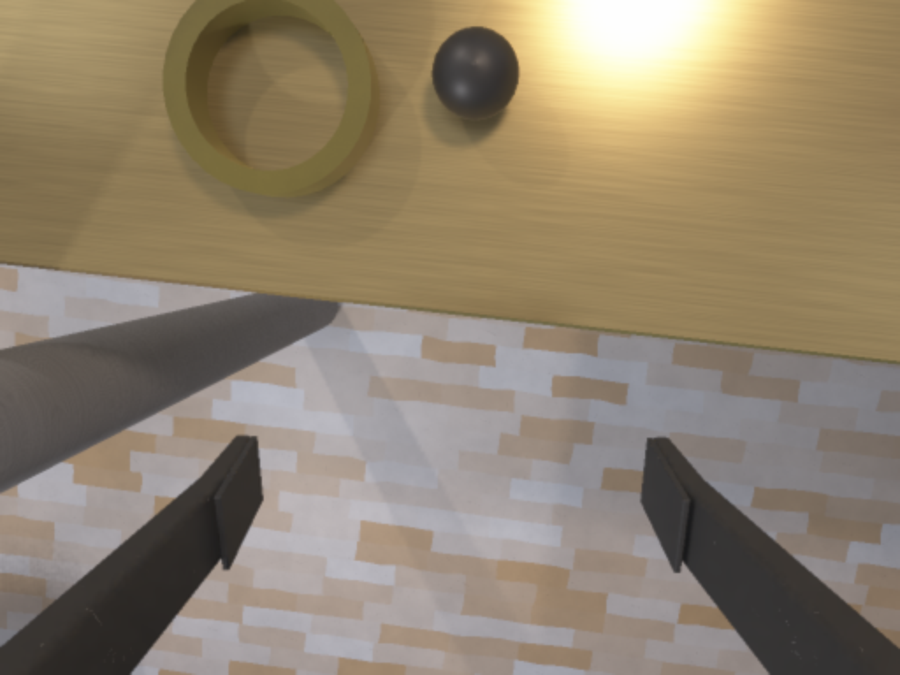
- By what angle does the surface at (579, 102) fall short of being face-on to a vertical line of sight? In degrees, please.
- 0°.
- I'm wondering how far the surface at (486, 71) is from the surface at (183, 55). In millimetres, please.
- 140 mm.
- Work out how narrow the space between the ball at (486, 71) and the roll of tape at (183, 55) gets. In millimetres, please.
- 27 mm.
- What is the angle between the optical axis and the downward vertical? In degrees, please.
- 9°.
